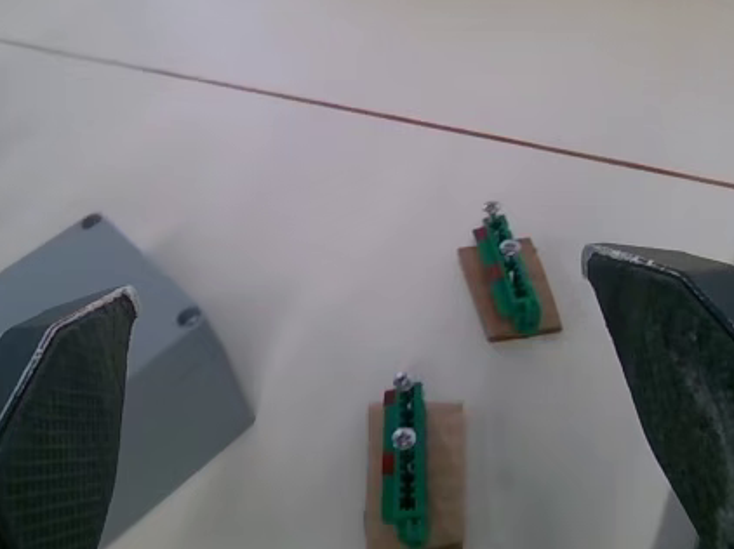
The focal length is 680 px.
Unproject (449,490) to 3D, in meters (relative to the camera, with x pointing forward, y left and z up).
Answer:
(0.193, -0.023, -0.060)

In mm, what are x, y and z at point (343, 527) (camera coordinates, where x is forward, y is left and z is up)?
(195, 7, -71)

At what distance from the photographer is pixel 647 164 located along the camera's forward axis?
28.1 cm

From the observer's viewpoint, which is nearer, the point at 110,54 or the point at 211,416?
the point at 211,416

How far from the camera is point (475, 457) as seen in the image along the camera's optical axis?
20.6 cm

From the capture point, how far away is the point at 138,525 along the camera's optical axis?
20.0 centimetres

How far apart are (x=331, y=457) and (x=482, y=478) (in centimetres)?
4.5

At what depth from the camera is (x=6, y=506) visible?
6.0cm

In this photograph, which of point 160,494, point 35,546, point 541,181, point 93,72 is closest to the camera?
point 35,546

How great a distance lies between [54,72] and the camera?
1.349 ft

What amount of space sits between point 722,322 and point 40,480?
0.07m

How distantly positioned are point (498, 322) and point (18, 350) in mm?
182

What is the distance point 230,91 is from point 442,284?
18.4 cm

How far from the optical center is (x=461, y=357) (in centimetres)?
23.3

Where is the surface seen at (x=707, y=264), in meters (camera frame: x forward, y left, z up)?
(0.083, -0.040, 0.001)

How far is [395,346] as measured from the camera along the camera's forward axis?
0.780ft

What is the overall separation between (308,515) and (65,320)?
0.14 metres

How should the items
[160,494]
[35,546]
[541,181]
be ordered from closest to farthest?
1. [35,546]
2. [160,494]
3. [541,181]

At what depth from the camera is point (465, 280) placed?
0.838 feet

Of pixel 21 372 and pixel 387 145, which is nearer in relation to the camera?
pixel 21 372

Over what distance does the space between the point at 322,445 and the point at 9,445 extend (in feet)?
0.52

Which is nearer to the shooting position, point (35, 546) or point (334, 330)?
point (35, 546)

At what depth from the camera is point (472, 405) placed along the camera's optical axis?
219 mm
